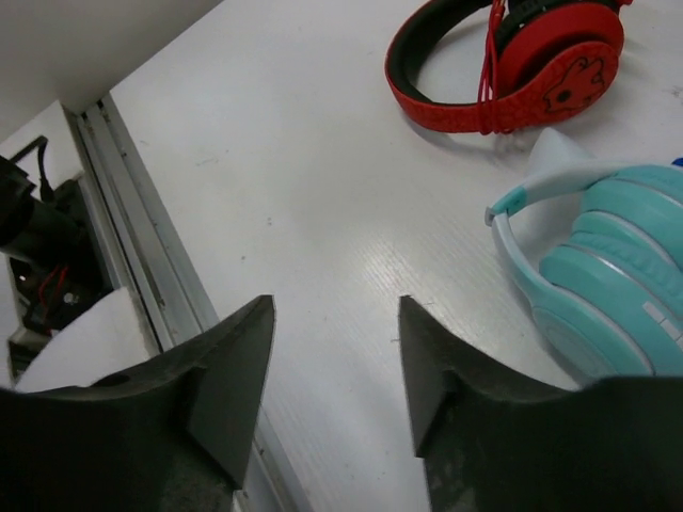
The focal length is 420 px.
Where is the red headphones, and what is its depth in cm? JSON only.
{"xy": [551, 61], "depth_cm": 26.8}
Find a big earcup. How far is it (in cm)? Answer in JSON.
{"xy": [638, 200], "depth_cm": 21.2}
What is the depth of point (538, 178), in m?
0.246
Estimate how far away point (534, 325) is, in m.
0.270
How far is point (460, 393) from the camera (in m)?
0.068
